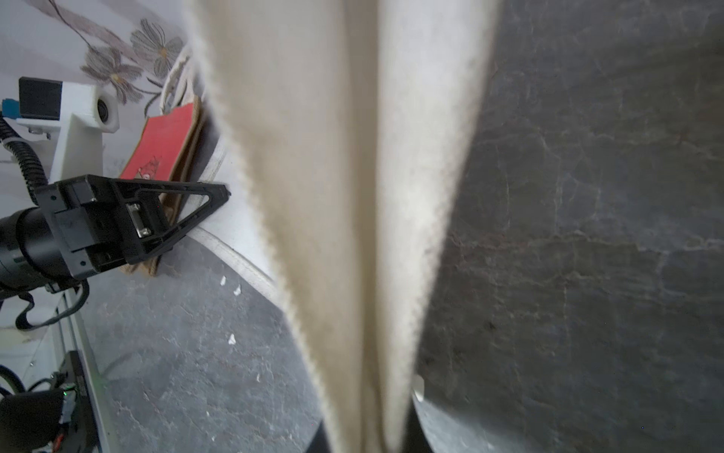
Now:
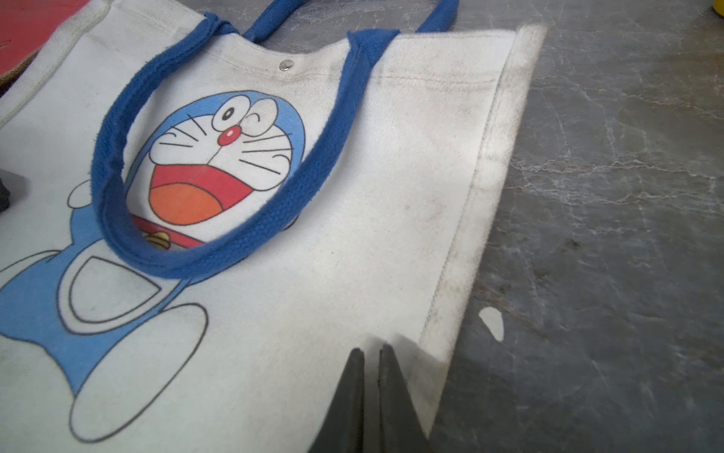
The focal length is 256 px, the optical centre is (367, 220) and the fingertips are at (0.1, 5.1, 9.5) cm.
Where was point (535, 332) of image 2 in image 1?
[445, 400]
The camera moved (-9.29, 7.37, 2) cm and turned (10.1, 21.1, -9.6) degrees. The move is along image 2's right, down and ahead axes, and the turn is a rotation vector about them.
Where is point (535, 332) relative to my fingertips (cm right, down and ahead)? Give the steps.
Match in image 1: (445, 400)
Lens distortion: small
Corrected for the turn = (445, 400) rotated by (-10.1, -21.1, 9.6) degrees = (314, 476)
Shift in x = 314 − 535 = -221 px
Pixels from centre = 314 − 367 = -53 px
Depth = (focal length × move right − pixels from centre × move ahead) ÷ shift = (256 × (-9.29) − (-53) × 2) ÷ (-221) = (-2378.24 − (-106)) ÷ (-221) = -2272.24 ÷ (-221) = 10.3 cm
Right of the camera ≈ 6.8 cm
Down from the camera ≈ 4.2 cm
Offset = (right, down, depth) − fingertips = (6.8, 4.2, 10.3) − (0.1, 5.1, 9.5) = (6.7, -0.9, 0.8) cm
Between the fingers? no
